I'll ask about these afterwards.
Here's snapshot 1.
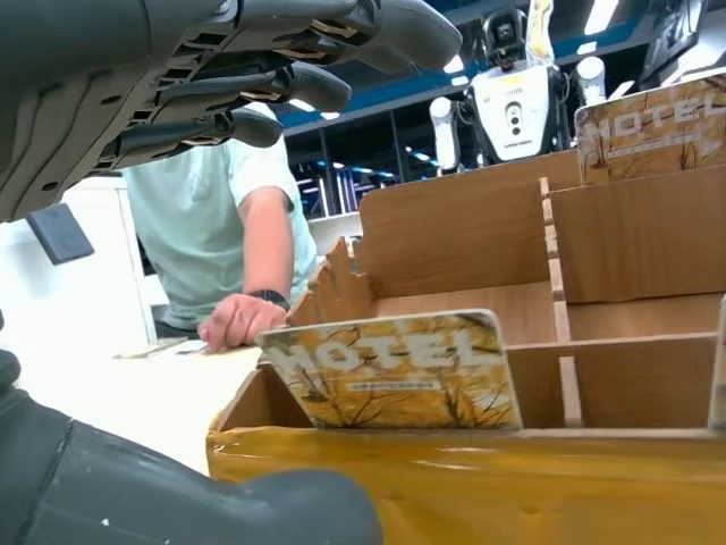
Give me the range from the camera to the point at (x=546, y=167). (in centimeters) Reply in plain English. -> Somewhere near 25.2 centimeters.
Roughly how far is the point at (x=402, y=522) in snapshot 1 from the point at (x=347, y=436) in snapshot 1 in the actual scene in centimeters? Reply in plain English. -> Close to 2.5 centimeters.
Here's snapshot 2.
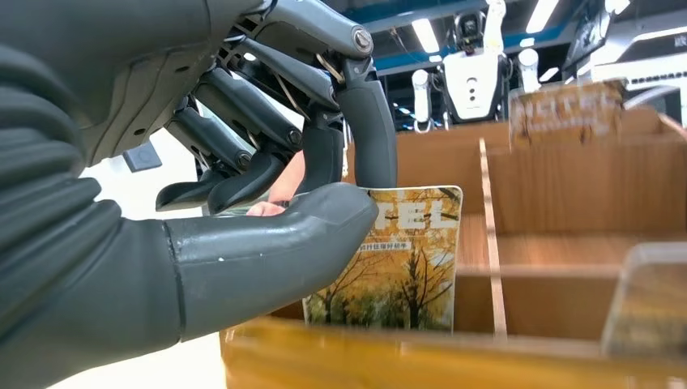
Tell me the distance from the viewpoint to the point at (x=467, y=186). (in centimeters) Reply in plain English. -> It's about 25.7 centimeters away.
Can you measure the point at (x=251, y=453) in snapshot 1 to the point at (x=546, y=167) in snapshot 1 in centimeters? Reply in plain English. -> 19.8 centimeters
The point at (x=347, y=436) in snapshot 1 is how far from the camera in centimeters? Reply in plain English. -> About 12.9 centimeters.
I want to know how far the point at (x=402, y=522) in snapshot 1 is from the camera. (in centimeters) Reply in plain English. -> It's 12.4 centimeters away.
